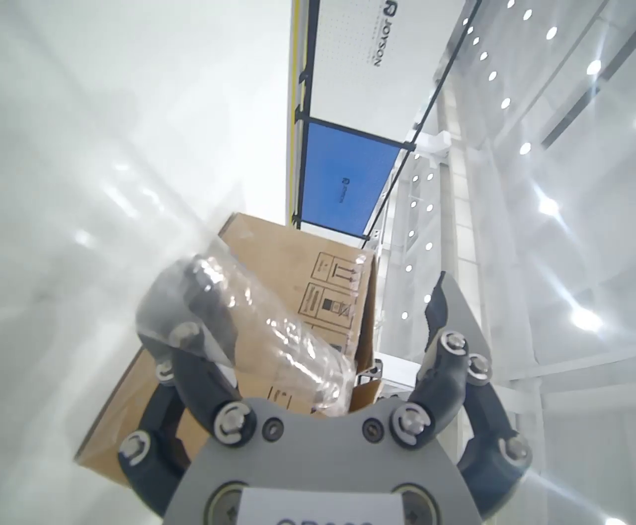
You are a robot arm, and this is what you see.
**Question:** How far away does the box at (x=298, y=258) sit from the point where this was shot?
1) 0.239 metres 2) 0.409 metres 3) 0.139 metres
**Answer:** 1) 0.239 metres

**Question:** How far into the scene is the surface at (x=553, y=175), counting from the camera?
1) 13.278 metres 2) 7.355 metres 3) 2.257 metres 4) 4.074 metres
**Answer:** 4) 4.074 metres

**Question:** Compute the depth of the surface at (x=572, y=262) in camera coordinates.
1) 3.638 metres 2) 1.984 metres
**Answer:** 1) 3.638 metres

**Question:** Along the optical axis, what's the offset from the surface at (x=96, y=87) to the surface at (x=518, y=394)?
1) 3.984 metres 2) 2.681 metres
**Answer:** 1) 3.984 metres

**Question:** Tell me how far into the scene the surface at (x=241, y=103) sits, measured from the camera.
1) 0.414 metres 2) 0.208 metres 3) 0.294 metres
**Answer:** 2) 0.208 metres

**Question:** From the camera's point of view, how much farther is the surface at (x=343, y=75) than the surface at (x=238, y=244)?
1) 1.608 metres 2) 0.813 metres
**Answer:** 1) 1.608 metres

